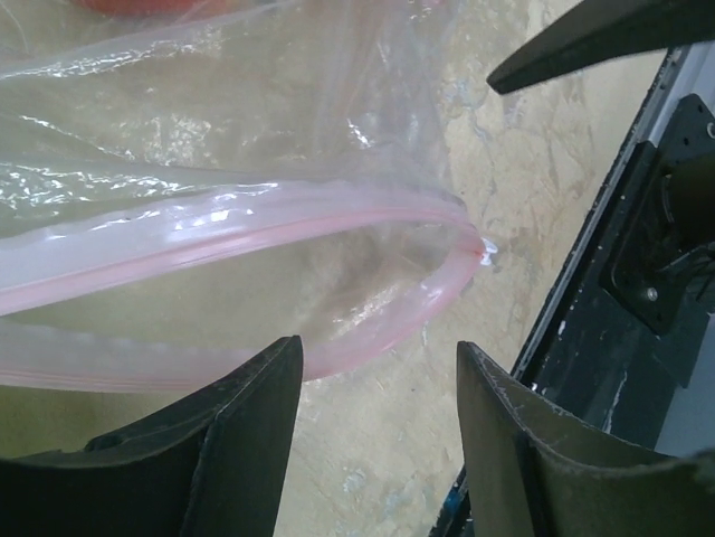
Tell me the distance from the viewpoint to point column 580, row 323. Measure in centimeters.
29.9 cm
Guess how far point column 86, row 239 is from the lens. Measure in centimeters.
10.1 cm
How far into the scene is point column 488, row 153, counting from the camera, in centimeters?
28.9 cm
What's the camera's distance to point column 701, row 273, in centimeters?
34.0 cm
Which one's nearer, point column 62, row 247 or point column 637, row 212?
Point column 62, row 247
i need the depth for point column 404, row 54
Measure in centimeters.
27.2 cm
